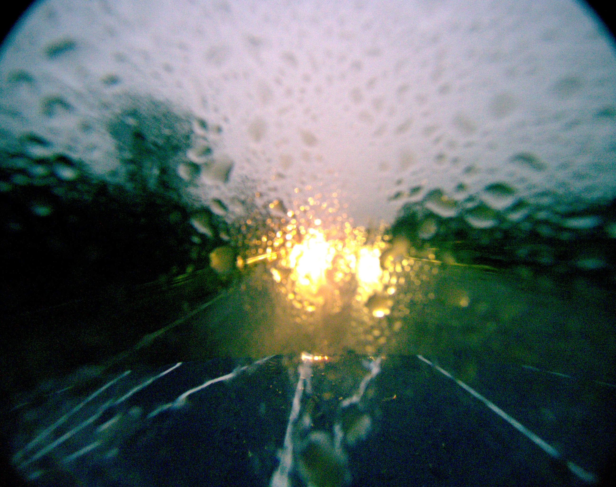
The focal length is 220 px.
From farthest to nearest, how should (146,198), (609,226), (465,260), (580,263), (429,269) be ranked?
(609,226), (146,198), (465,260), (429,269), (580,263)

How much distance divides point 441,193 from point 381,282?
219ft

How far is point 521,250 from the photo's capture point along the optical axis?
10564mm

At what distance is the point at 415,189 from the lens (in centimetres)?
6835

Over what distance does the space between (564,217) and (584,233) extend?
215 inches

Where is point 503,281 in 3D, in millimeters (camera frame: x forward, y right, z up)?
(8217, 7370, -1357)

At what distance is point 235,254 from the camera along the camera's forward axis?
3117 cm

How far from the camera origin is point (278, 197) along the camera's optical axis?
72.5 metres

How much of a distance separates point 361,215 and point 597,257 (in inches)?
398

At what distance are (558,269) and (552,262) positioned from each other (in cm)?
31

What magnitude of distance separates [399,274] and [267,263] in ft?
36.5

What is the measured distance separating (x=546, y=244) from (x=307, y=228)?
11607 mm

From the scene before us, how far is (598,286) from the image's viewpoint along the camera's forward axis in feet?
22.1

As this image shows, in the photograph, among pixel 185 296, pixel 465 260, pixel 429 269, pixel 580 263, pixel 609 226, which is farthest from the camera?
pixel 609 226

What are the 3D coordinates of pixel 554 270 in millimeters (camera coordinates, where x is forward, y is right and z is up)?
(8579, 9726, -992)

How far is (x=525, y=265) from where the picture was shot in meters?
9.62

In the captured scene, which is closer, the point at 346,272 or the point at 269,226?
the point at 346,272

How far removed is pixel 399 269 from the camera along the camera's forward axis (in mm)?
12505

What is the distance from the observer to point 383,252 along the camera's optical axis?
88.6ft

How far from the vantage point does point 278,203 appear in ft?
236

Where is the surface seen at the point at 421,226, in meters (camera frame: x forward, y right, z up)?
(69.77, 36.15, 6.42)

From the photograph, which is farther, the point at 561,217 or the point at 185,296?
the point at 561,217

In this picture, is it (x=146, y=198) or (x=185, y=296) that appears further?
(x=146, y=198)
